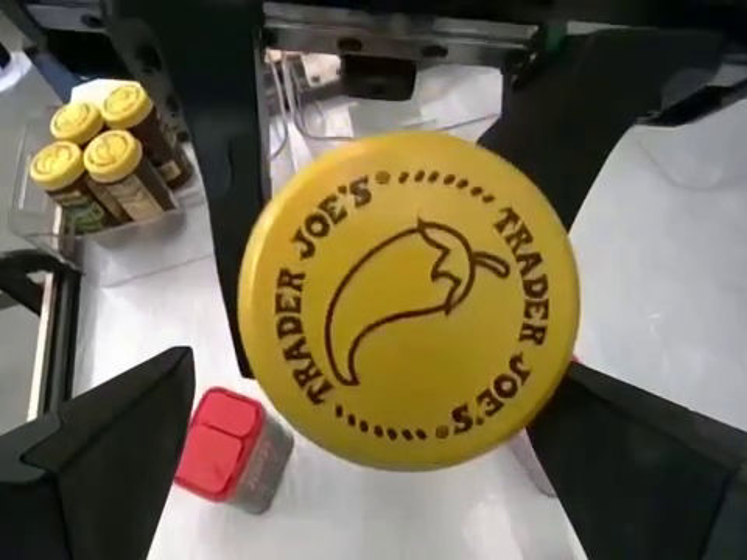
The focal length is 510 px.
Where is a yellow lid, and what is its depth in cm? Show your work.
Pixel: (410, 274)
Edges: (238, 301), (578, 301)
Size in pixels = 578 - 238 = 340 px
Real size ≈ 4.9 cm
Distance from the camera = focal length · real size / size in pixels = 510 · 4.9 / 340 = 7.3 cm
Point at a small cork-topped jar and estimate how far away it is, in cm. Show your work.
Pixel: (56, 170)
Edges: (46, 146), (93, 232)
Size in pixels = √((93 - 46)² + (232 - 146)²) = 98 px
Real size ≈ 8.9 cm
Distance from the camera = focal length · real size / size in pixels = 510 · 8.9 / 98 = 46.3 cm
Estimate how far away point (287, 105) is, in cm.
57.4
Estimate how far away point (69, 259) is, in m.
0.515
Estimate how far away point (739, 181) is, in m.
0.413
